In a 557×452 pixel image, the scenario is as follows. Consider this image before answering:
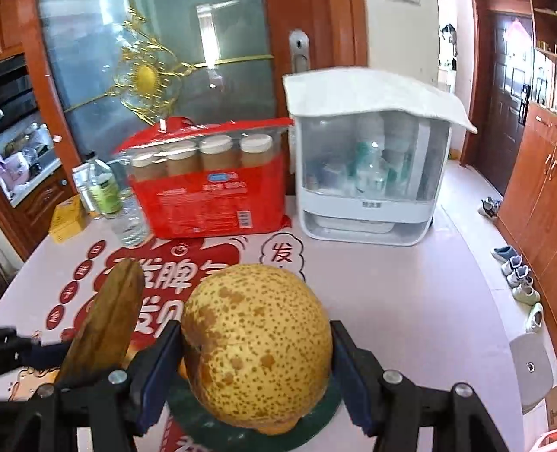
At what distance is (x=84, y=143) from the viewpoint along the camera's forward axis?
0.602 metres

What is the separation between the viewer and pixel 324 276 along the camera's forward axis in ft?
1.428

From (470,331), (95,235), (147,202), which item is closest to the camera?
(470,331)

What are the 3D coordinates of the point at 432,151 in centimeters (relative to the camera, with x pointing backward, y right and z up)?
(-35.6, 24.4, 12.2)

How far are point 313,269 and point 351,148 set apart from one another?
21.2 centimetres

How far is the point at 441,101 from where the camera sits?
0.318 meters

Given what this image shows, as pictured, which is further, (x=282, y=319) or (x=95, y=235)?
(x=95, y=235)

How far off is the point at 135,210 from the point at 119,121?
256 mm

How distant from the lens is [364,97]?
1.077 ft

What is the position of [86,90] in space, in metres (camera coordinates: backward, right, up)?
(-0.502, -0.497, 0.387)

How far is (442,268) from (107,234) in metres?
0.761

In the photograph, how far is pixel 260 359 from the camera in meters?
0.081

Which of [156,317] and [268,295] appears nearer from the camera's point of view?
[268,295]

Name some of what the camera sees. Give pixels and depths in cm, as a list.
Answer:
- banana (106, 316): 12.4 cm
- speckled yellow pear (258, 346): 8.3 cm

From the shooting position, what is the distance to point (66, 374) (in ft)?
0.304

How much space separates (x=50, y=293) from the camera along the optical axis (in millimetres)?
418

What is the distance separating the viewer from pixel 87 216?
2.136 feet

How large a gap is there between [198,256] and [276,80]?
1.295ft
